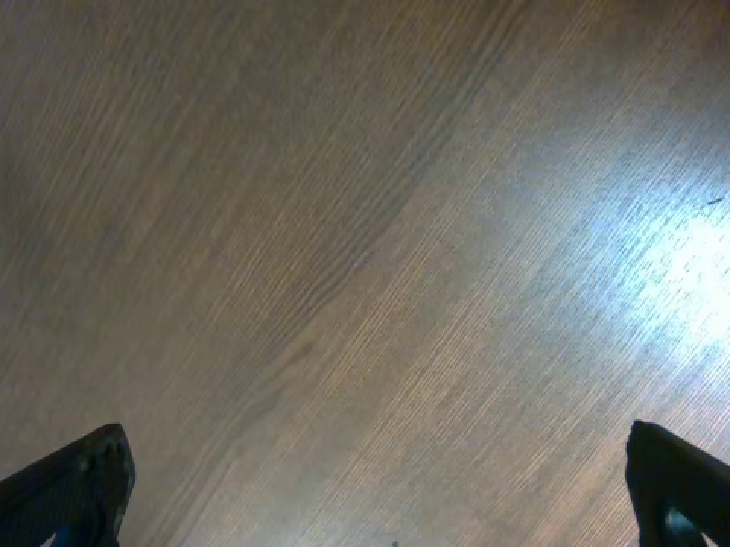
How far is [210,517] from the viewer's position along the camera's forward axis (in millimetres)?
368

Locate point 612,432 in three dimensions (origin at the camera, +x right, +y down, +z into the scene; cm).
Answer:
(17.8, 11.4, 35.1)

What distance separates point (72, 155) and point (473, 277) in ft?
0.89

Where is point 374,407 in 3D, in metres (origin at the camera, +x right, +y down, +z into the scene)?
(0.007, 0.095, 0.349)

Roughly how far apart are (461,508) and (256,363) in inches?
7.32

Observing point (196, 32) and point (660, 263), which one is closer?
point (196, 32)

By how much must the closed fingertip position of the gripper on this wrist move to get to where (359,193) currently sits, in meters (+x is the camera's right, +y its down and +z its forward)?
(-0.004, -0.086, 0.224)

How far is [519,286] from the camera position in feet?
1.08

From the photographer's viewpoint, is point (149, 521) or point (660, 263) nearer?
point (660, 263)

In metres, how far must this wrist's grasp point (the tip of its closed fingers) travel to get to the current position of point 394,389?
0.26

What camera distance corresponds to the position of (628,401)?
347 millimetres

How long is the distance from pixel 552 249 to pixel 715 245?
10.9 cm

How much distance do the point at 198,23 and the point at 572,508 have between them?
42.1 cm

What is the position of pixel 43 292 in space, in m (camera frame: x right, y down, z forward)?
(-0.218, 0.013, 0.333)

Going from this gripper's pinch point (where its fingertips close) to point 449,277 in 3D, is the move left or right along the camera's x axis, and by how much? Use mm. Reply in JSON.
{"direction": "right", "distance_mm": 56}

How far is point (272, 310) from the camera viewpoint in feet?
1.10

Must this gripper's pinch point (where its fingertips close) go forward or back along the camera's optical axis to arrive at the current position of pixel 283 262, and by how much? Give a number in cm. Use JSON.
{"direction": "forward", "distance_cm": 23.4}

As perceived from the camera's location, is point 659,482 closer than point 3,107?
Yes

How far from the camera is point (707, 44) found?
0.30m

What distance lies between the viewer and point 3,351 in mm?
342

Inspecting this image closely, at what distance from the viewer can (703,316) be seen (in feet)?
1.09

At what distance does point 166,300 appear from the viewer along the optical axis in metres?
0.33

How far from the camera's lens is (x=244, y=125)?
311 millimetres

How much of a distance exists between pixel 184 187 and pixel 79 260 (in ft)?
0.29

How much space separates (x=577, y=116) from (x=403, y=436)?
0.804ft

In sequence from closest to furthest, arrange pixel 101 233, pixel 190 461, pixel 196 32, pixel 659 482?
pixel 659 482
pixel 196 32
pixel 101 233
pixel 190 461

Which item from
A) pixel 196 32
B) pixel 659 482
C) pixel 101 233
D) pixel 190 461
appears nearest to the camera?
pixel 659 482
